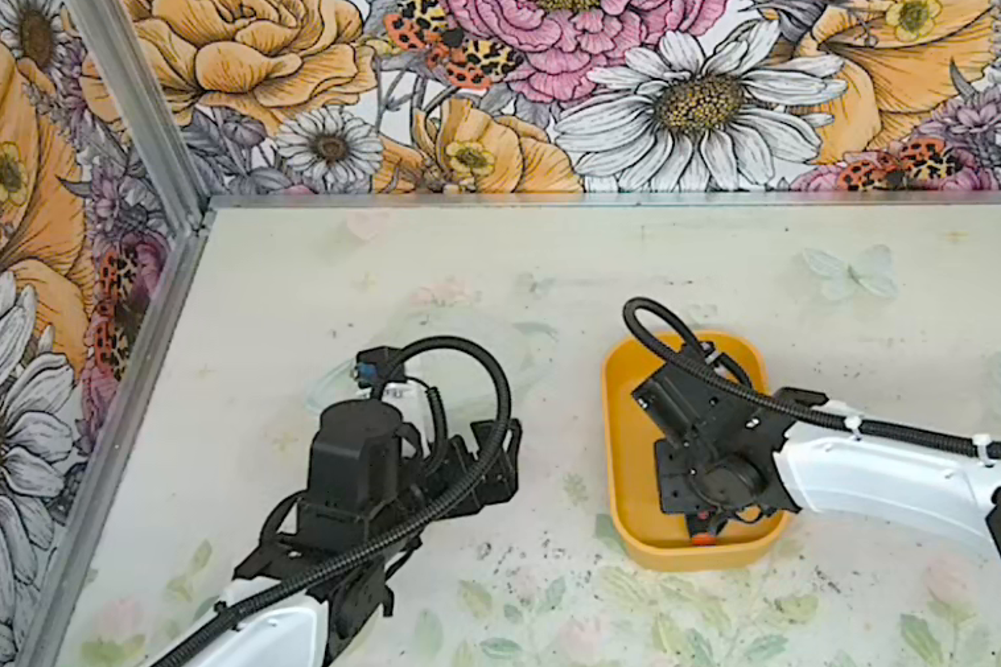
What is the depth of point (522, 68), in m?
1.131
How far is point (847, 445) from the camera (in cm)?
63.9
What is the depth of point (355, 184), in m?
1.270
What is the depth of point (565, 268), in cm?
117.7
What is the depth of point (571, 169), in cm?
124.9
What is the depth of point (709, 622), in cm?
90.4
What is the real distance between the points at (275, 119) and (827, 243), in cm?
67.7
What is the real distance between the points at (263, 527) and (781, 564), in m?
0.475
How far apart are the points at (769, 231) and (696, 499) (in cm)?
45.2
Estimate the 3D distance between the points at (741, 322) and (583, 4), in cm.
38.7
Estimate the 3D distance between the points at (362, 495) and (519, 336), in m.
0.441
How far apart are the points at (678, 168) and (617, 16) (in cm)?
23.7
